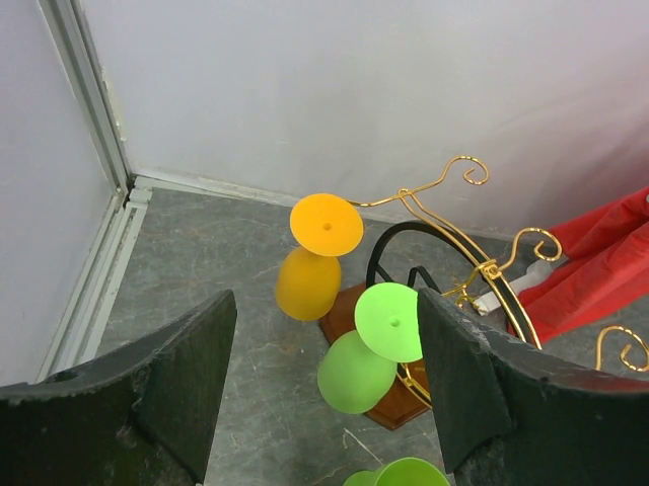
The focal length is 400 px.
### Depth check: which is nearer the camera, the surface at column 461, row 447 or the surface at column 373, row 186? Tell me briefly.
The surface at column 461, row 447.

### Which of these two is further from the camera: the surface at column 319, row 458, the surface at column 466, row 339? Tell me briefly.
The surface at column 319, row 458 is deeper.

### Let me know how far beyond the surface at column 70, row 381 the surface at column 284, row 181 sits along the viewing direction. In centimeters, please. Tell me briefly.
Estimated 62.9 cm.

